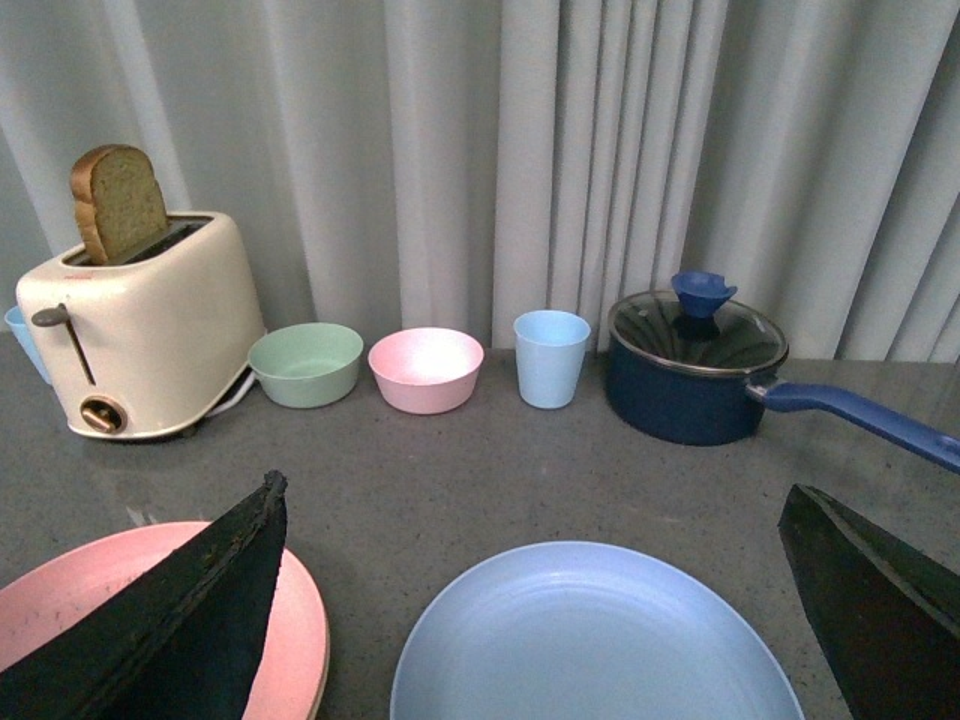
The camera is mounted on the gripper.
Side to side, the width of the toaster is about 20.7 cm.
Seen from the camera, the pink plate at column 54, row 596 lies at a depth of 37.5 cm.
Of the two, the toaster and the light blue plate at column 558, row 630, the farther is the toaster.
